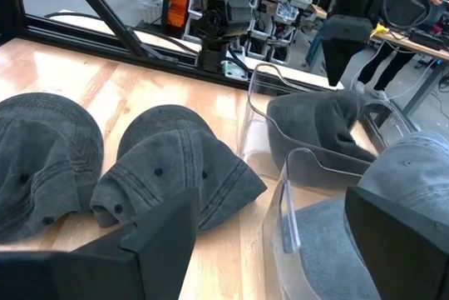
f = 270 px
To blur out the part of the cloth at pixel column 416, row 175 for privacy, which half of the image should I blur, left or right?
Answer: right
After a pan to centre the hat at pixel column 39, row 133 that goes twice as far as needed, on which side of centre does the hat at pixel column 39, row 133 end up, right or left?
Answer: right
